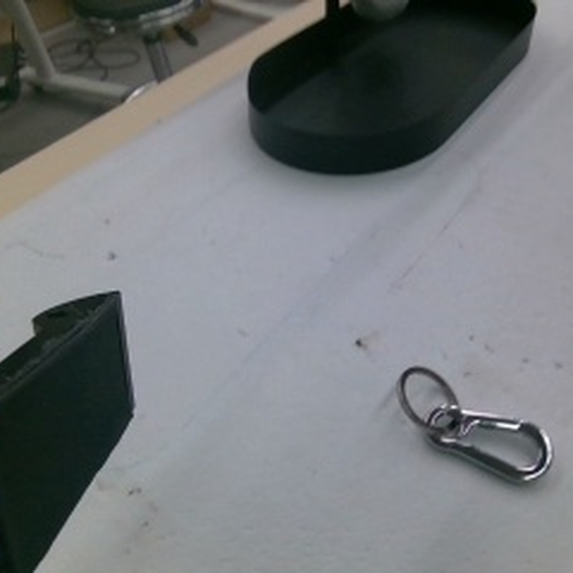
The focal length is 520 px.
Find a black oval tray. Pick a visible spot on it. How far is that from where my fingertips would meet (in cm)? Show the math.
Where the fingertips would meet: pixel (364, 320), depth ~ 11.4 cm
Black oval tray: pixel (366, 89), depth ~ 40.9 cm
Ahead = object depth - fingertip depth = 40.9 - 11.4 = 29.5 cm
Right of the fingertips ~ 2.7 cm
Down from the fingertips ~ -16.3 cm
Straight-line distance = sqrt(ahead**2 + right**2 + down**2) = sqrt(29.5**2 + 2.7**2 + (-16.3)**2) = 33.8 cm
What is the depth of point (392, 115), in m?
0.382
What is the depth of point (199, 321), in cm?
26.4
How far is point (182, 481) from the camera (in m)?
0.208
